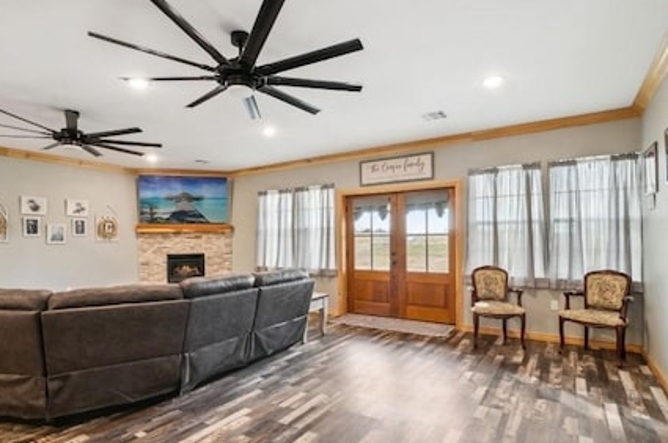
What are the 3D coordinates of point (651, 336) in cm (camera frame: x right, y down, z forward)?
(313, 114, 372)

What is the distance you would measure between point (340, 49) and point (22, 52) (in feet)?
8.01

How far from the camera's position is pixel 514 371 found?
3.64 meters

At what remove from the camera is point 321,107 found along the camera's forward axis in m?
4.09

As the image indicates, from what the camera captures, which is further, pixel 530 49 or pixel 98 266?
pixel 98 266

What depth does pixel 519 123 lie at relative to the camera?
15.3ft

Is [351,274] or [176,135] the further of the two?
[351,274]

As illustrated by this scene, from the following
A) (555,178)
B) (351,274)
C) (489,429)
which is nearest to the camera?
(489,429)

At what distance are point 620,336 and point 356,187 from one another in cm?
384

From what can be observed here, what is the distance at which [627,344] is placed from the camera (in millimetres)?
4164

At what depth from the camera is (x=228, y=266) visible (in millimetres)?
7786

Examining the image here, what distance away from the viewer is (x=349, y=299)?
6352 millimetres

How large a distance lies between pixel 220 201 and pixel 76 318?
524 centimetres

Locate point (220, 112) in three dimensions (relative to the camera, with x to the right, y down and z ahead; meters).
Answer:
(-1.27, -1.23, 4.23)

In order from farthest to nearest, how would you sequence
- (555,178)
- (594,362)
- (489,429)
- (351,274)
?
(351,274) > (555,178) > (594,362) > (489,429)

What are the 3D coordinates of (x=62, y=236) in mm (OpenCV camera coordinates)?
(-4597, 257, 6348)

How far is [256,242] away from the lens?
290 inches

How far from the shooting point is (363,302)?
624 centimetres

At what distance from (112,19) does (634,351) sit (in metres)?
5.68

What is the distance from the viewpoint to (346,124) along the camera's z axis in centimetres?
471

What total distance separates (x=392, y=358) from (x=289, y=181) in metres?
3.96

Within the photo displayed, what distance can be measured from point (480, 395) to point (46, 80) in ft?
15.2

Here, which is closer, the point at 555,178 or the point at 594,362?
the point at 594,362
